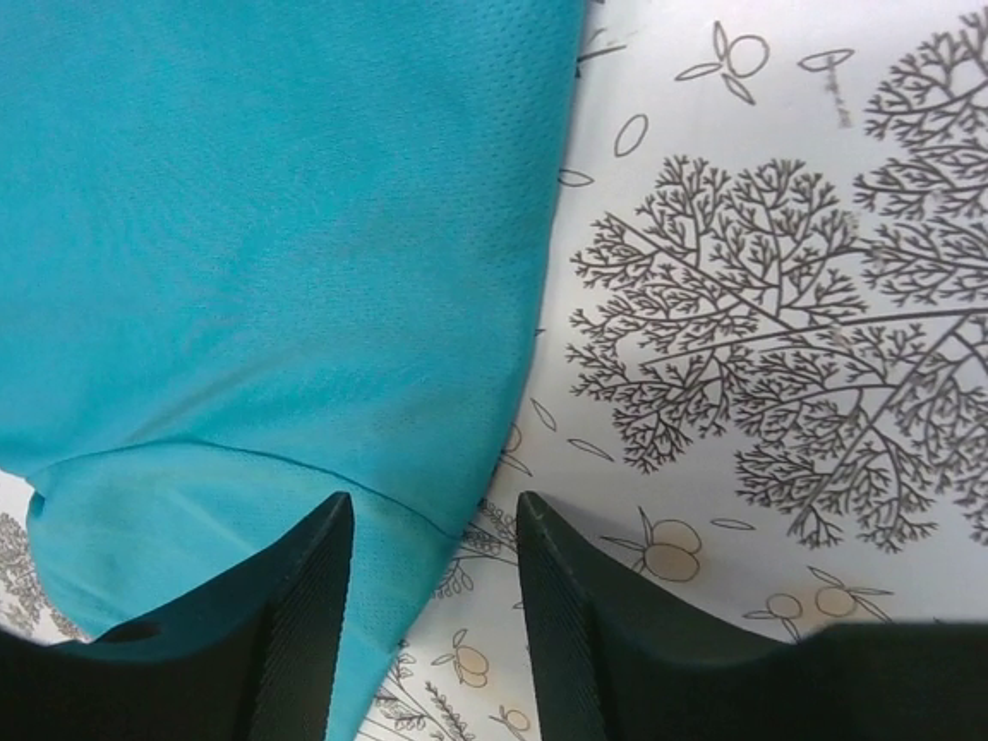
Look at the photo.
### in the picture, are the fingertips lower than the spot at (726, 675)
no

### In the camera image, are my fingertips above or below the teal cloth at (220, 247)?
below

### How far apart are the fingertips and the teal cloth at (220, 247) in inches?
~3.1 inches

